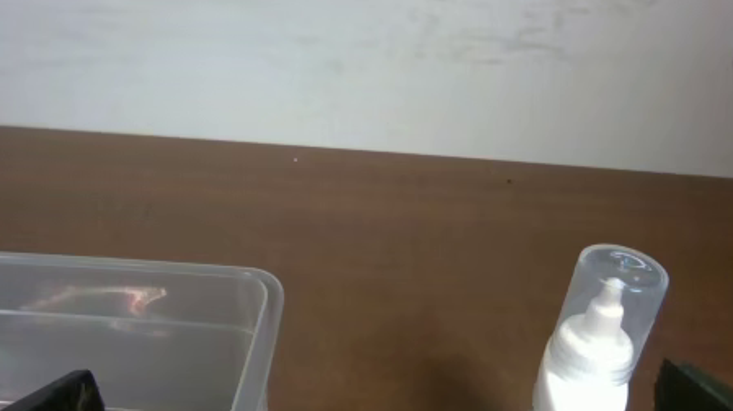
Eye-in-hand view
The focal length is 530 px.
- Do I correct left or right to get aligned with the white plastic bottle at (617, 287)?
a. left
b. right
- b
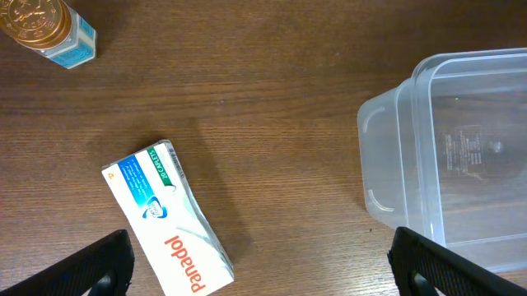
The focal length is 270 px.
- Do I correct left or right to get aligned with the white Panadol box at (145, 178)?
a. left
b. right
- a
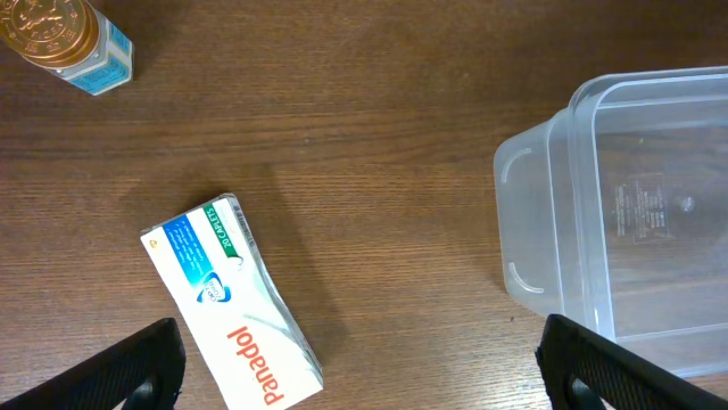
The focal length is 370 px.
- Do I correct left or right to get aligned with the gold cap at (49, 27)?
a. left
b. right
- a
